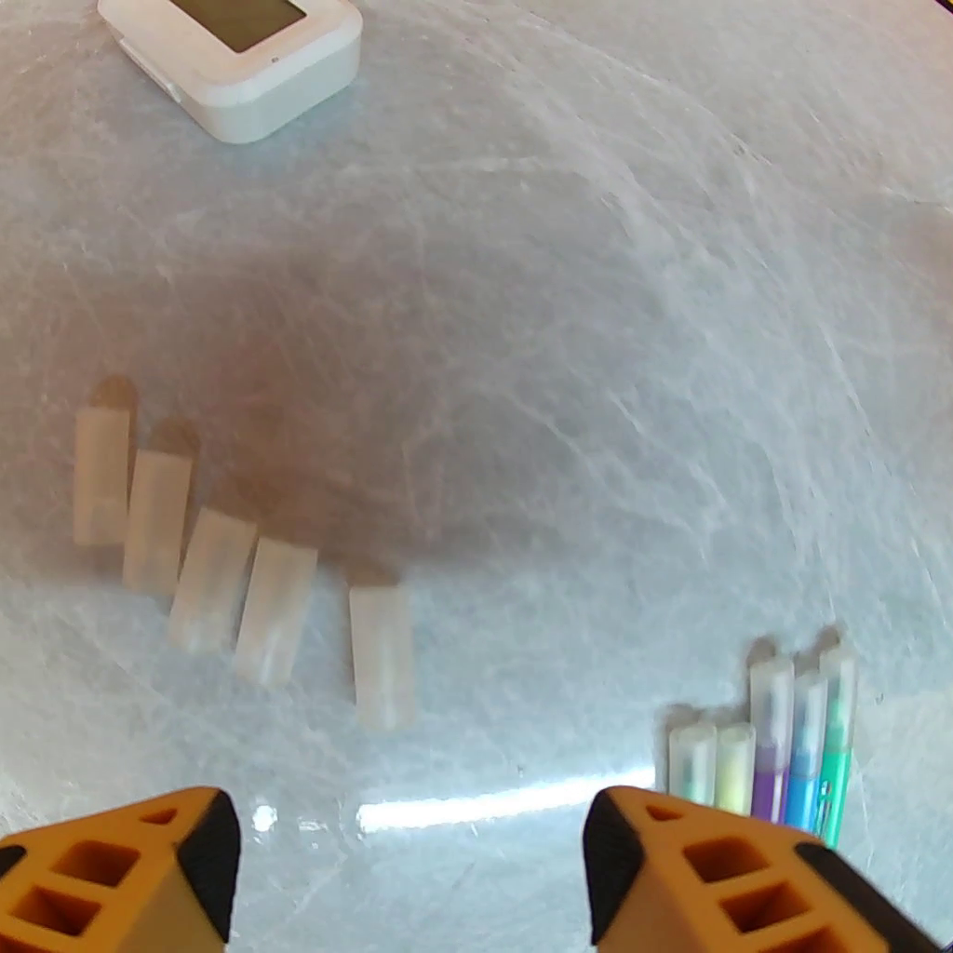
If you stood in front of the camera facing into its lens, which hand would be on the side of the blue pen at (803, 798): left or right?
left
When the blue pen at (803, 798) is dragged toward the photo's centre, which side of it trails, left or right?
right
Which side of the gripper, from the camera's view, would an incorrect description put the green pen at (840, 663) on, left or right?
left
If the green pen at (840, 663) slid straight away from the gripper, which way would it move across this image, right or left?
right
